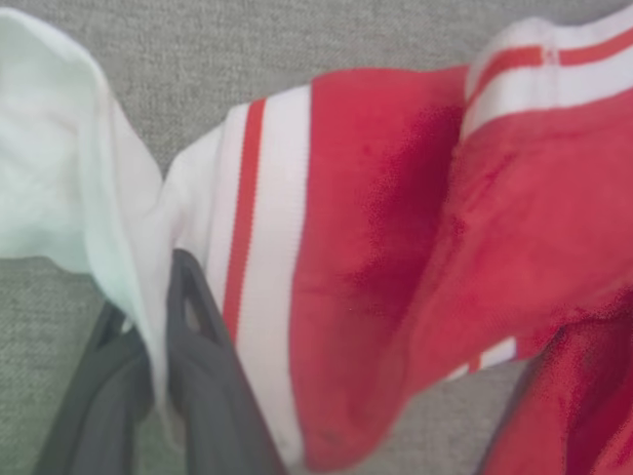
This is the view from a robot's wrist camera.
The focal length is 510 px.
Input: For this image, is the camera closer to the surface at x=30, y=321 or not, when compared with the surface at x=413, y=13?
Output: yes
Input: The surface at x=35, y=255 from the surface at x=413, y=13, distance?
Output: about 12.4 cm
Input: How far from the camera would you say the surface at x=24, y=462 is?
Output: about 9.0 cm
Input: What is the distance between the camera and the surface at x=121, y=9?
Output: about 11.5 cm
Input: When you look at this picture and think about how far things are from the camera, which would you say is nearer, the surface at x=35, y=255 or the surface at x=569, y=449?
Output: the surface at x=35, y=255
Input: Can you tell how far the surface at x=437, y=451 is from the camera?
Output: about 13.4 cm
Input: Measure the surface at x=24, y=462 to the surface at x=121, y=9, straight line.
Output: about 10.5 cm
